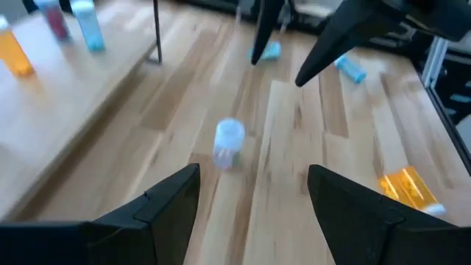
> To tow the blue bottle @ (354, 72) toward the nearer side edge of the picture, do you pull it left?
(A) no (B) yes
A
> Turn the picture a quarter turn counterclockwise: would the blue bottle @ (354, 72) be above or below the orange bottle @ (13, 57)?
(A) below (B) above
B
> If the orange bottle @ (13, 57) and the blue bottle @ (354, 72) were towed in a line straight toward the camera, would the blue bottle @ (354, 72) be in front?
(A) yes (B) no
B
